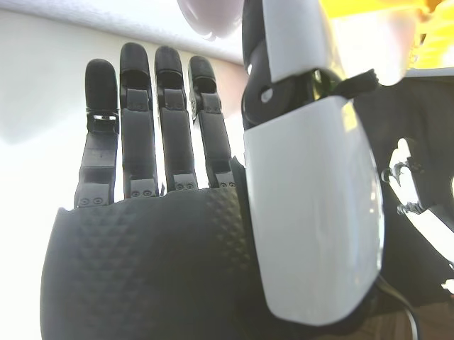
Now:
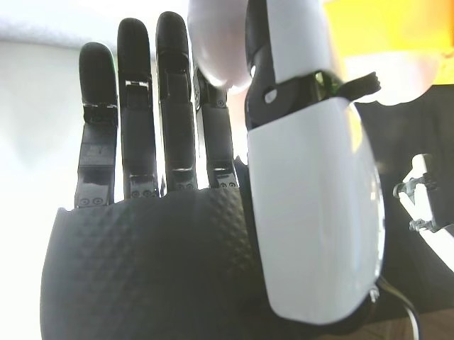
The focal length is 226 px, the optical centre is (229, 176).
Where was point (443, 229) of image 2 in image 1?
[428, 210]
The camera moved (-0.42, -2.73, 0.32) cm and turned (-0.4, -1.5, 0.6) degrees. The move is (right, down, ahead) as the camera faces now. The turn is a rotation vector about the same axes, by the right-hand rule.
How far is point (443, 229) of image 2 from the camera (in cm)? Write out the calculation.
In image 1: (428, 210)
Lens distortion: too large to triangulate
Estimated depth ≈ 26.8 cm
